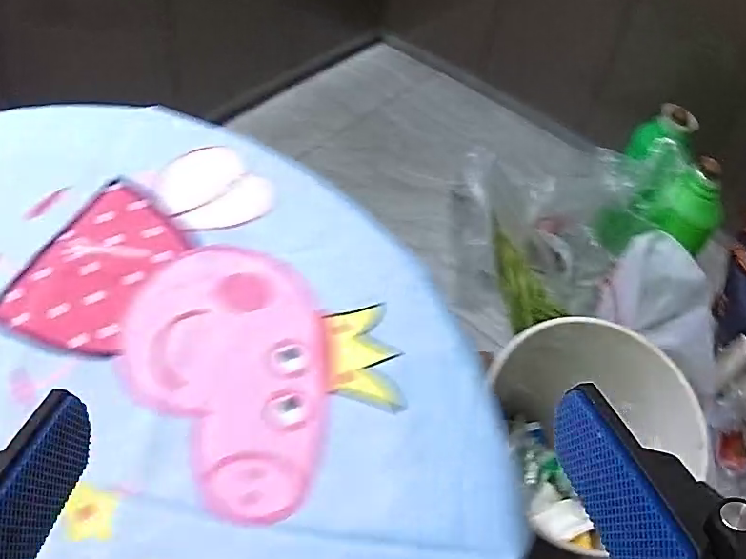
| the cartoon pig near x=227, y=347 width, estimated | 8.6 centimeters. |
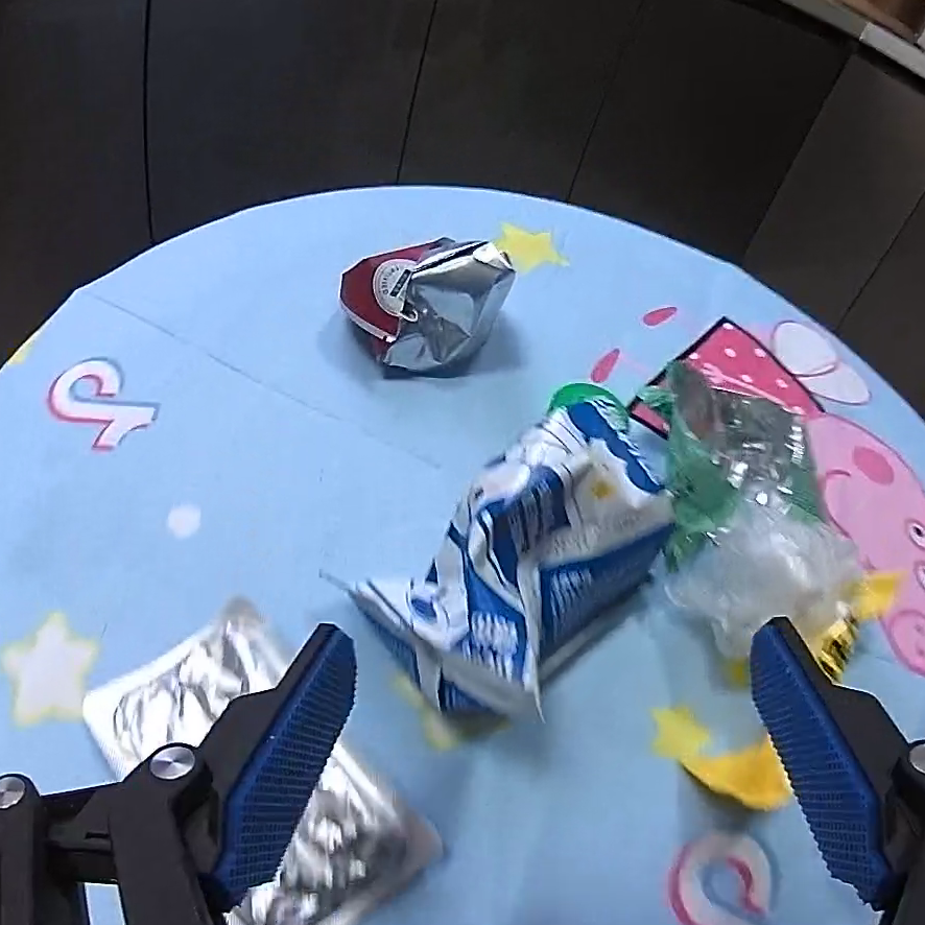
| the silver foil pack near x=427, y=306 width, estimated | 6.9 centimeters. |
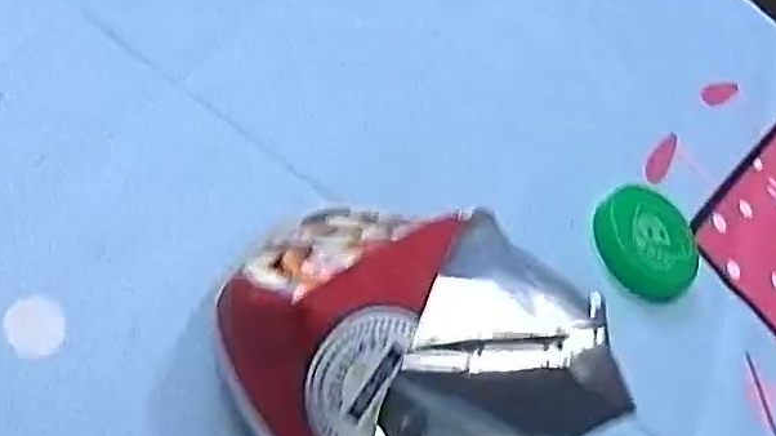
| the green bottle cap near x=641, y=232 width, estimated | 3.7 centimeters. |
